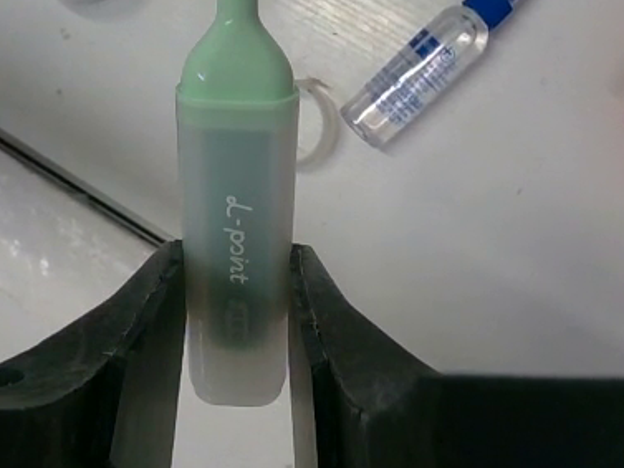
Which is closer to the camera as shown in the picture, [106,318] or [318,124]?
[106,318]

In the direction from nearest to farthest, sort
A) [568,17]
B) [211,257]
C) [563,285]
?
[211,257], [568,17], [563,285]

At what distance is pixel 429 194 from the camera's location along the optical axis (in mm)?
391

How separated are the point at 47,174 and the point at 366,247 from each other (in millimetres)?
229

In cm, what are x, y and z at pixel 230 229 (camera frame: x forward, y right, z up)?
(13.3, -1.7, 0.1)

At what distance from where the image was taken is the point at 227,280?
0.14 m

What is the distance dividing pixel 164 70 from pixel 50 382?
1.206 feet

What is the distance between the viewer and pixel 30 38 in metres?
0.43

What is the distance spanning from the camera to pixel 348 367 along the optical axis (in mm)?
81

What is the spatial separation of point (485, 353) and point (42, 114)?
0.33 metres

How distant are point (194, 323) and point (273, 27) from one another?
287 millimetres

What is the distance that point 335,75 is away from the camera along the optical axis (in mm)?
390

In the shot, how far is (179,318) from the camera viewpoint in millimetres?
127

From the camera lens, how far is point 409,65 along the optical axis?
14.17 inches

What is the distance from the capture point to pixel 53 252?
1.461ft

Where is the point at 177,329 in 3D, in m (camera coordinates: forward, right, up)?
(0.125, -0.026, -0.018)

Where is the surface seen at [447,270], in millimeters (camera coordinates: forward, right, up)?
(397, 80, -21)

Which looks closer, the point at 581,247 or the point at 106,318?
the point at 106,318

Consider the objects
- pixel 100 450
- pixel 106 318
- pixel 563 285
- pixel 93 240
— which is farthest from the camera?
pixel 93 240

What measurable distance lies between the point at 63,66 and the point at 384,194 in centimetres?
23.4

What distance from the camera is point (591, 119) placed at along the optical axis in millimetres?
366

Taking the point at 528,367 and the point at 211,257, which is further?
the point at 528,367

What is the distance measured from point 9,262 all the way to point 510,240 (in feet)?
1.11
